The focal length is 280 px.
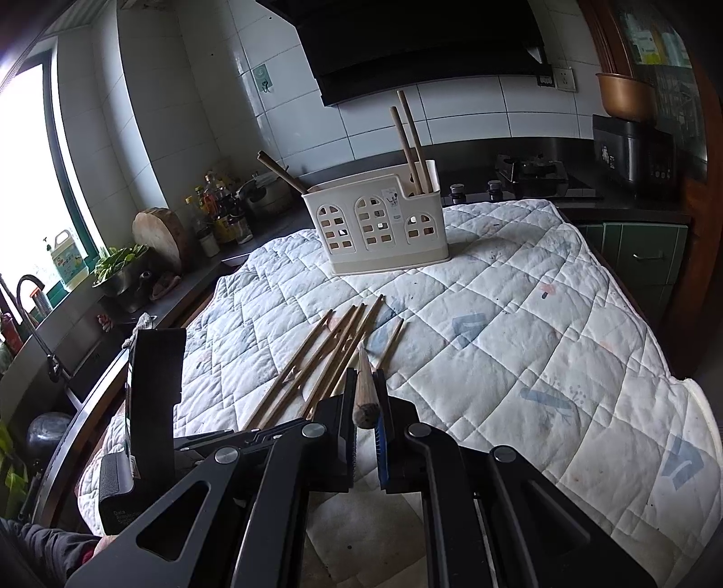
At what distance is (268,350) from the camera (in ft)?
1.139

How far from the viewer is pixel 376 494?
0.172 metres

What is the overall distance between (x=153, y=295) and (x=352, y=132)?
999 millimetres

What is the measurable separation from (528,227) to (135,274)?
3.772 feet

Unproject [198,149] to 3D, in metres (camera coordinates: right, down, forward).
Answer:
(-0.771, -0.754, 1.002)

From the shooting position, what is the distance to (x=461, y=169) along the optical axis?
95.1 centimetres

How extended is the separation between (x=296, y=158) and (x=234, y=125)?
0.392 m

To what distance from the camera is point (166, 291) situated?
31.33 inches

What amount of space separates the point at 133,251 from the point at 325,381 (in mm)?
995

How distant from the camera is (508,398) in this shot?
20.2cm

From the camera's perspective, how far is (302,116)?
97.3cm

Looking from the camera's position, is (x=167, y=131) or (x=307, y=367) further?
(x=167, y=131)

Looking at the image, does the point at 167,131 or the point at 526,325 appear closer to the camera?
the point at 526,325

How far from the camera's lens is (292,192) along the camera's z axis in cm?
113.9

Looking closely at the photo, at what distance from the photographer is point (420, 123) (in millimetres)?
903

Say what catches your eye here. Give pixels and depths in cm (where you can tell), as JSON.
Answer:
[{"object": "black cooker", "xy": [633, 149]}, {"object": "sink", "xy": [93, 365]}, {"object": "cutting board", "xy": [158, 231], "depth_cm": 76.9}, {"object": "gas hob", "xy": [533, 177], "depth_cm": 65.6}]

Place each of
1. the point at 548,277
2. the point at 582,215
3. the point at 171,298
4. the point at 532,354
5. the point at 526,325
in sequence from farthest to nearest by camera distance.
the point at 171,298
the point at 582,215
the point at 548,277
the point at 526,325
the point at 532,354

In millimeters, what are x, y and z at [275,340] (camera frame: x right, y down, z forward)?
(-113, 43, 360)
